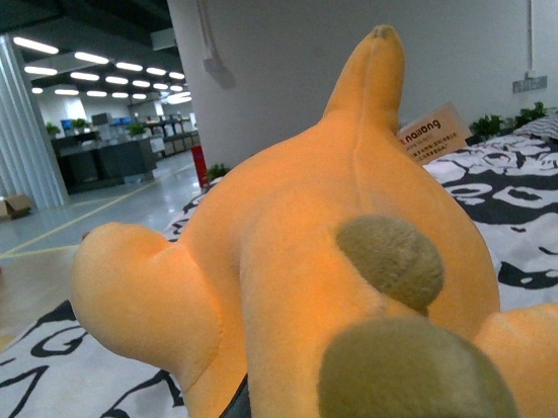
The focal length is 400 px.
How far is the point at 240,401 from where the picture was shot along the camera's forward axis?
0.268 ft

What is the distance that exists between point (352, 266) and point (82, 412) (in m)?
0.352

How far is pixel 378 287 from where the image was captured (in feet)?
0.216

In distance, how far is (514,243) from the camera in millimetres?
535

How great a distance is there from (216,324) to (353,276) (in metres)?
0.064

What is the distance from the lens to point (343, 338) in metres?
0.061

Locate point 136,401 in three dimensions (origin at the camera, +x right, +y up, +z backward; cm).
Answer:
(-12.0, -16.1, -32.9)

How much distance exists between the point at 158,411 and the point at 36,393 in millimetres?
116

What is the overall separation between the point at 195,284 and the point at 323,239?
62 mm

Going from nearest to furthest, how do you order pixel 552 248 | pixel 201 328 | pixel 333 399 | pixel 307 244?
pixel 333 399, pixel 307 244, pixel 201 328, pixel 552 248

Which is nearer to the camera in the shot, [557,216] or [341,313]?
[341,313]

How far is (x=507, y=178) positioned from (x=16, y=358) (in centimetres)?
94.1

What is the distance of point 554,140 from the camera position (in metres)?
1.211

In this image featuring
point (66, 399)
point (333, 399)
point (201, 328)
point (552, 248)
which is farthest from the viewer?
point (552, 248)

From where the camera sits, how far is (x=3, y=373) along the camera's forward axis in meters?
0.398

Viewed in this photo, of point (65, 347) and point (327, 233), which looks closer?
point (327, 233)

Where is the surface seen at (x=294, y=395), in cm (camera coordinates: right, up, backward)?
(0.2, -2.8, -6.0)

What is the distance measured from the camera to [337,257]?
7.1cm

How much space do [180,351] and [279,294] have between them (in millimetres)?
64

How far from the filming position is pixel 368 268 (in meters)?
0.068

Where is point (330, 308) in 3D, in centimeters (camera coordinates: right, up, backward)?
(0.8, -1.6, -6.4)

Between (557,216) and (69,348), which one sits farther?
(557,216)

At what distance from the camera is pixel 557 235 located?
54.7 cm
